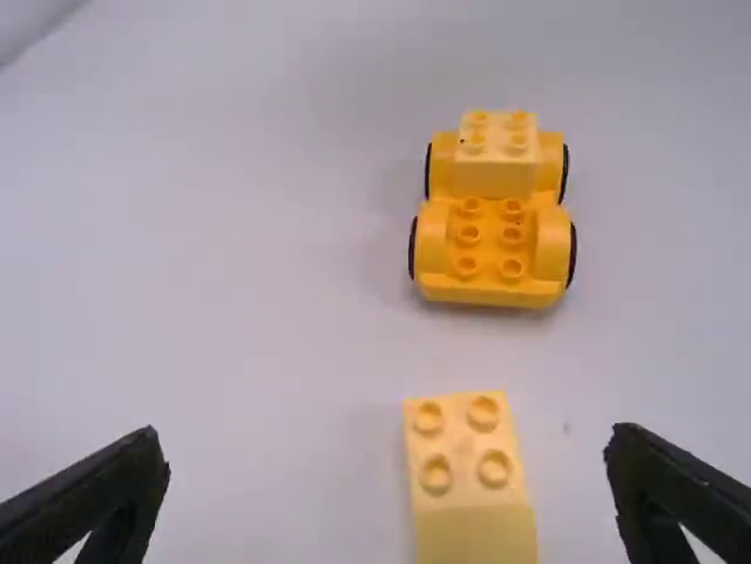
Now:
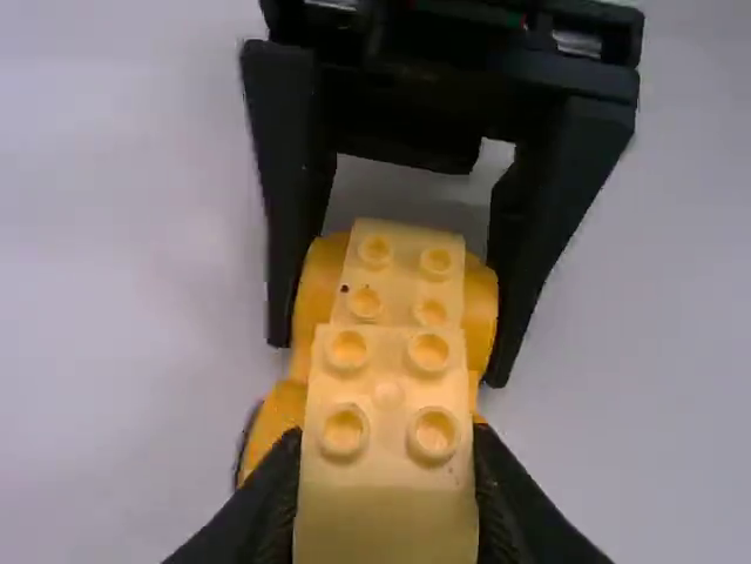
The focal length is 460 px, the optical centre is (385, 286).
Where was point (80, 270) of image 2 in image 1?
[297, 178]
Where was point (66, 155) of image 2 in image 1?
[280, 121]
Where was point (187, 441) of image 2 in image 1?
[369, 256]
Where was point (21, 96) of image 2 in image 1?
[251, 94]
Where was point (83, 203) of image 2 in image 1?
[294, 145]
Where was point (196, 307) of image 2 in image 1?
[368, 192]
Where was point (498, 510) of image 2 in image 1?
on the gripper
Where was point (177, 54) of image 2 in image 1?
[340, 59]
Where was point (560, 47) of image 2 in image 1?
out of view
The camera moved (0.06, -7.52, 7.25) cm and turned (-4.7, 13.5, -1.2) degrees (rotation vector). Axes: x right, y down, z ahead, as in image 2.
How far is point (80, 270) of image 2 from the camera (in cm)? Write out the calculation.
In image 1: (297, 178)
Lens distortion: small
Without the rotation = (297, 178) rotated by (4.7, -13.5, 1.2) degrees = (176, 124)
Disparity in y = 124 − 270 = -146 px
Pixels from centre = 124 − 286 = -162 px
Depth = (focal length × move down − pixels from centre × move ahead) ÷ disparity = (460 × (-7.52) − (-162) × 7.25) ÷ (-146) = (-3459.2 − (-1174.5)) ÷ (-146) = -2284.7 ÷ (-146) = 15.6 cm
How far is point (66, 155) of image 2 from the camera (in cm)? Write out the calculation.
In image 1: (280, 121)
Lens distortion: small
Without the rotation = (280, 121) rotated by (4.7, -13.5, 1.2) degrees = (155, 56)
Disparity in y = 56 − 155 = -99 px
Pixels from centre = 56 − 286 = -230 px
Depth = (focal length × move down − pixels from centre × move ahead) ÷ disparity = (460 × (-7.52) − (-230) × 7.25) ÷ (-99) = (-3459.2 − (-1667.5)) ÷ (-99) = -1791.7 ÷ (-99) = 18.1 cm
